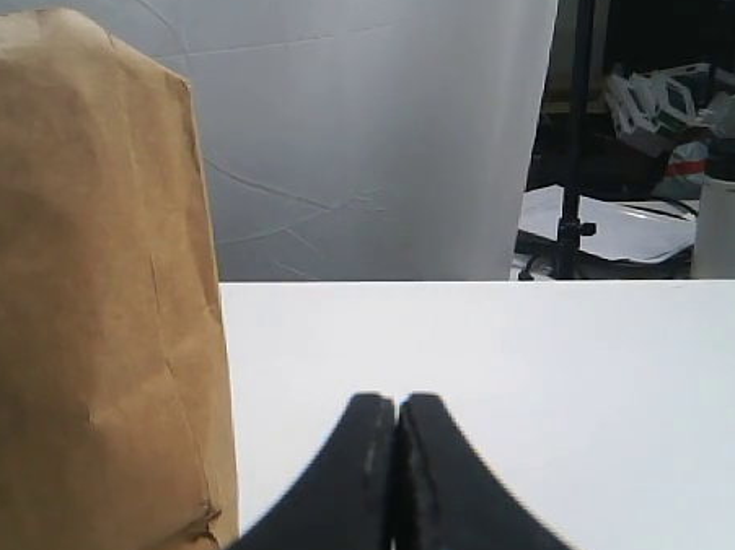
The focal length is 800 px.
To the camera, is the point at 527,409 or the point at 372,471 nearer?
the point at 372,471

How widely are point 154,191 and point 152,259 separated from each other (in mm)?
25

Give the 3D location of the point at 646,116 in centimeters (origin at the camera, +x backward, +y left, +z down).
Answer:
(-209.0, -72.8, -41.5)

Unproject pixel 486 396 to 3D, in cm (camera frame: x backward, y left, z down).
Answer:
(-54.5, -8.1, 8.3)

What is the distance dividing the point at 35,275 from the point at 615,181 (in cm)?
181.4

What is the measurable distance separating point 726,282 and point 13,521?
24.36 inches

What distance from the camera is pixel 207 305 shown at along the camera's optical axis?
0.336m

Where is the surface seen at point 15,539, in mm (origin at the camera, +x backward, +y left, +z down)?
(-270, 116, 87)

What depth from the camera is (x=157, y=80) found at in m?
0.295

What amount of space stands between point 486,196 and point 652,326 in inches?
16.45

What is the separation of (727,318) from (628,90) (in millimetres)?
1621

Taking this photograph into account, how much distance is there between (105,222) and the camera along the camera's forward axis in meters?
0.272

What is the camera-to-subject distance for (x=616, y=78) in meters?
2.151

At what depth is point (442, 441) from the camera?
0.324ft

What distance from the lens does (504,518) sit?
0.080 metres

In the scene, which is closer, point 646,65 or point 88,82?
point 88,82

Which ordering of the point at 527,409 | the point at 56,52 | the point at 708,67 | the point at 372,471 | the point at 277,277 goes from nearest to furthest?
the point at 372,471 < the point at 56,52 < the point at 527,409 < the point at 277,277 < the point at 708,67

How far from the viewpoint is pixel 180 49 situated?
3.157 ft

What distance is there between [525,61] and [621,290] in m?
0.362

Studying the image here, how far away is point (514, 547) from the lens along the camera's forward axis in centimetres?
7.4

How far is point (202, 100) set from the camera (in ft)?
3.237

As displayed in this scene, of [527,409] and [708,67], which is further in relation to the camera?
[708,67]

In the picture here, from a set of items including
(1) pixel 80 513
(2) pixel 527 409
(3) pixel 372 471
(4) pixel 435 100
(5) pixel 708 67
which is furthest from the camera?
(5) pixel 708 67
